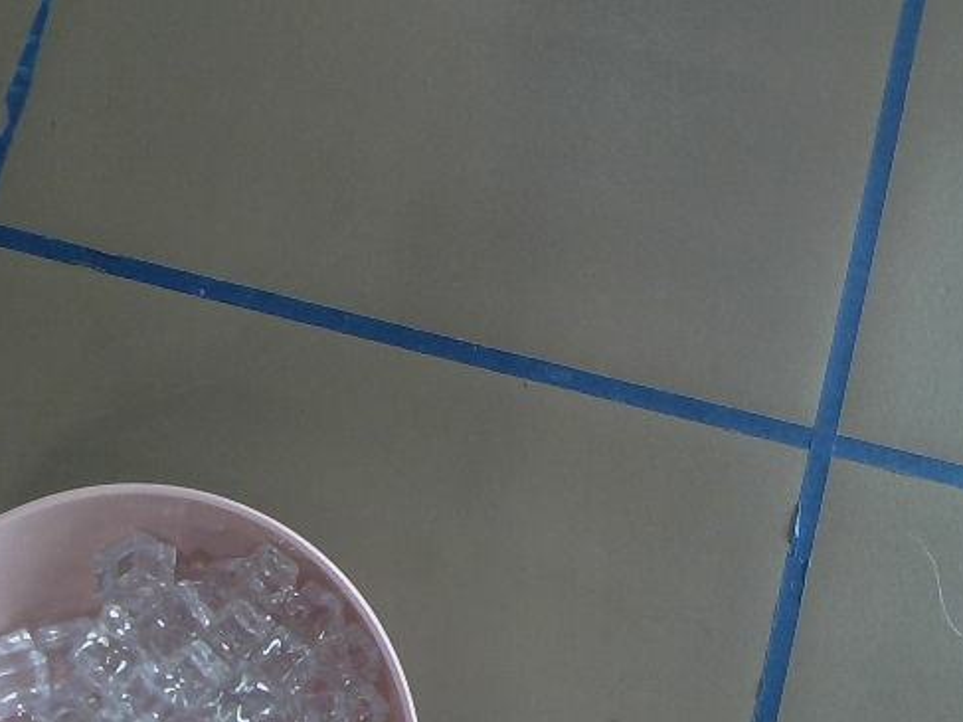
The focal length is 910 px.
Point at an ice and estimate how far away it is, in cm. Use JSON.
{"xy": [12, 673], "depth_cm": 35.1}
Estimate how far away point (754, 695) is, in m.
0.392
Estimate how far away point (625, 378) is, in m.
0.412
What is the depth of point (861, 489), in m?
0.405
